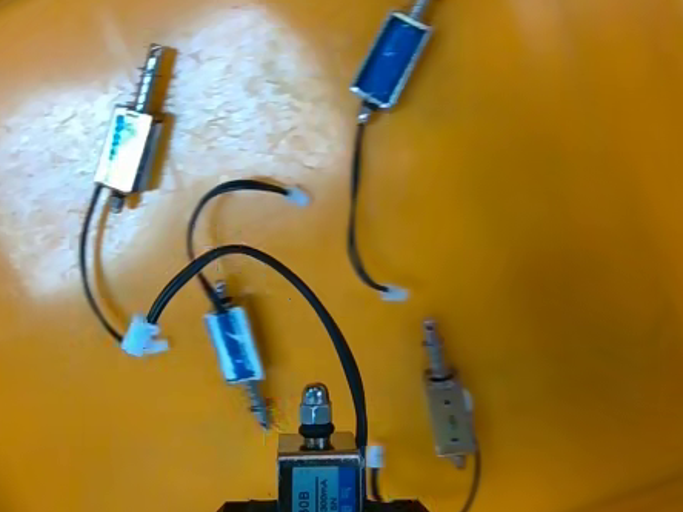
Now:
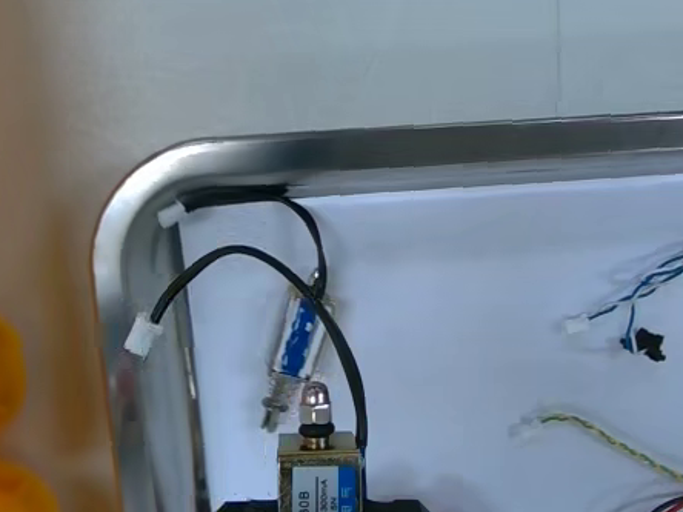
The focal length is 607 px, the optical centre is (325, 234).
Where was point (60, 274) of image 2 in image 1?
out of view
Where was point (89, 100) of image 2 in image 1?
out of view
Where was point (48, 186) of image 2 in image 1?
out of view
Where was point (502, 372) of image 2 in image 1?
out of view
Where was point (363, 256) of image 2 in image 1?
out of view
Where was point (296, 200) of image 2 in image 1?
out of view
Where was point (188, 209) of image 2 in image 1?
out of view
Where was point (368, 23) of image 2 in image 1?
out of view
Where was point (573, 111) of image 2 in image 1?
out of view
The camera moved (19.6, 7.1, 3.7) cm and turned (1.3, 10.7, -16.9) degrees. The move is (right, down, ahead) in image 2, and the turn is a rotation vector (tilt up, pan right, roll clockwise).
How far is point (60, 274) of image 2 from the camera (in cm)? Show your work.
Same point in image 1: out of view, so can't triangulate
Estimated depth ≈ 21.1 cm
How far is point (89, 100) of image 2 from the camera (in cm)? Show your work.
Same point in image 1: out of view, so can't triangulate
Estimated depth ≈ 20.2 cm
